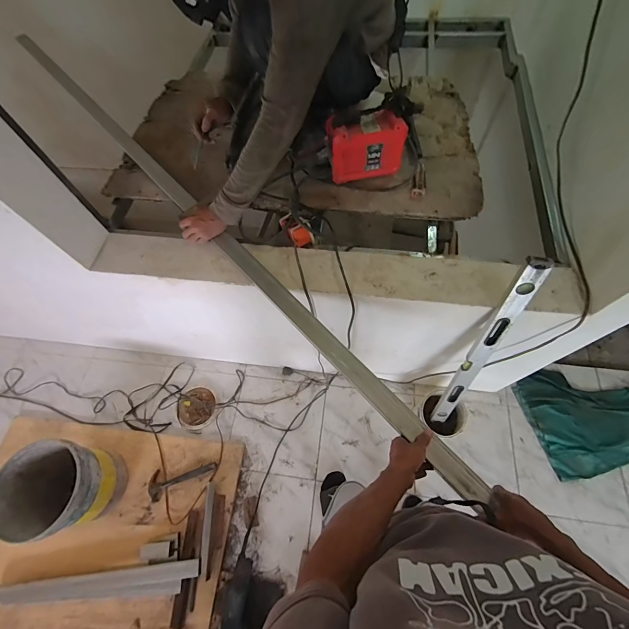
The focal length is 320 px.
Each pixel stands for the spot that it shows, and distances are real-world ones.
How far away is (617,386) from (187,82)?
2148 mm

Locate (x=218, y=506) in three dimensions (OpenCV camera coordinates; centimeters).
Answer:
(-37.5, 75.5, 126.1)

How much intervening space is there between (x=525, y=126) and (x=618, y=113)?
0.31m

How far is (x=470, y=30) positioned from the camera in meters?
1.38

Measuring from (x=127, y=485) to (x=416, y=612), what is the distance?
1378 mm

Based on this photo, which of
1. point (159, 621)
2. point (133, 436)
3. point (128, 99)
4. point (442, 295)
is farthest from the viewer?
point (128, 99)

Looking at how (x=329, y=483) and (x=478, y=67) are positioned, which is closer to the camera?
(x=329, y=483)

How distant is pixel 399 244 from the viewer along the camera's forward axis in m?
1.83

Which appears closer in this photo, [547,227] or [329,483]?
[547,227]

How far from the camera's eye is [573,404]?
1346 mm

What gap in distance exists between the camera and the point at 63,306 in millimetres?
1311

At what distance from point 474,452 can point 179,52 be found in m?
2.82

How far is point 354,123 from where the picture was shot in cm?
89.5

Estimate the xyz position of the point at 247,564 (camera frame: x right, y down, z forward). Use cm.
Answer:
(-24.4, 90.6, 116.3)

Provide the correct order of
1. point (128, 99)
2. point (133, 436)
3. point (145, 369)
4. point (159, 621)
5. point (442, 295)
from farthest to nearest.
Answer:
point (128, 99) → point (145, 369) → point (133, 436) → point (159, 621) → point (442, 295)

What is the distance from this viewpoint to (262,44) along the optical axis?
73.8 centimetres

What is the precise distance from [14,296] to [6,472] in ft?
2.04

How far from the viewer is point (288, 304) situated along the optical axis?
2.615 feet

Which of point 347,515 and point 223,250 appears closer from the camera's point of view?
point 347,515

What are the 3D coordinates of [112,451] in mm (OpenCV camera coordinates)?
(-835, 569, 1332)

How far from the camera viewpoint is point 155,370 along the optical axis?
1538 mm

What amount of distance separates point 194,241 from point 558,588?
93.7 centimetres

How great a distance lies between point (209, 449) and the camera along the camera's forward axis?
1350 mm
